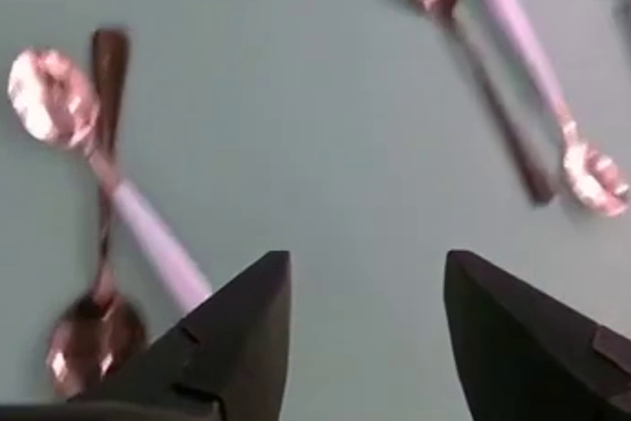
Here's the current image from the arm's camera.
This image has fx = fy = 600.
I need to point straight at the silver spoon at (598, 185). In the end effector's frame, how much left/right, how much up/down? right: 14.0 centimeters, down: 6.2 centimeters
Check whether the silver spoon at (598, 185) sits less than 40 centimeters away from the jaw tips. yes
